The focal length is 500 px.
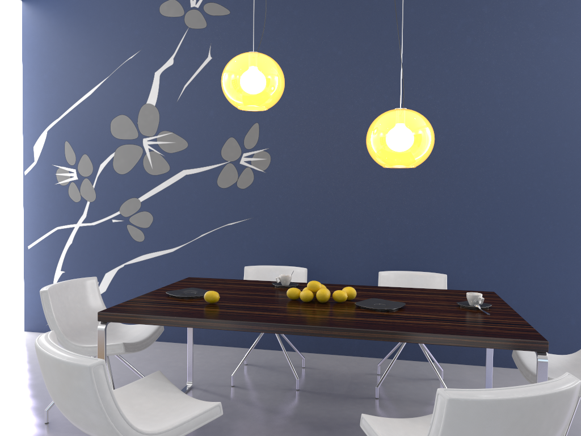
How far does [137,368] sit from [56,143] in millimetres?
2320

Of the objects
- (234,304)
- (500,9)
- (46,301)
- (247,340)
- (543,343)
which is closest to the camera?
(543,343)

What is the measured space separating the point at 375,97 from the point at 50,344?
3194 mm

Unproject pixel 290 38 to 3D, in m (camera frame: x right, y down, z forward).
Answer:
(0.00, -1.54, 4.33)

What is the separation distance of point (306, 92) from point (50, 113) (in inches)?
97.6

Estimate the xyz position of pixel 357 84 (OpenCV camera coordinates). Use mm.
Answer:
(565, -1118, 4228)

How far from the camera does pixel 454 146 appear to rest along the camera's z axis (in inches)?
161

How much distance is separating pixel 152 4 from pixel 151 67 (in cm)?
56

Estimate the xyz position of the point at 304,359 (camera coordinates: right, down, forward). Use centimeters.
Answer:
(11, 112, 400)

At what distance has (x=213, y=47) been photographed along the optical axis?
4467 millimetres

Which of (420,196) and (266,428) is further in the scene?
(420,196)

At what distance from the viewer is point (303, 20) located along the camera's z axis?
4.30 m

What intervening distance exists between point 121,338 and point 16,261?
9.10 ft

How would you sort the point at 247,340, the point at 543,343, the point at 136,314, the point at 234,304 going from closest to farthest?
1. the point at 543,343
2. the point at 136,314
3. the point at 234,304
4. the point at 247,340

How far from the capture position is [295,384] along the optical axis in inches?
144

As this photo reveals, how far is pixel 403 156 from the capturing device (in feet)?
8.41

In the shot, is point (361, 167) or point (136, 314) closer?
point (136, 314)

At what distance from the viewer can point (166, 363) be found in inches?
161

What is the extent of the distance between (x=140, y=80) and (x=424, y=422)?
3.85m

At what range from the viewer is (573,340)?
3969 millimetres

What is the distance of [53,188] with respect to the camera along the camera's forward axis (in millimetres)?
4840

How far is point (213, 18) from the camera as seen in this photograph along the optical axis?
4458 mm
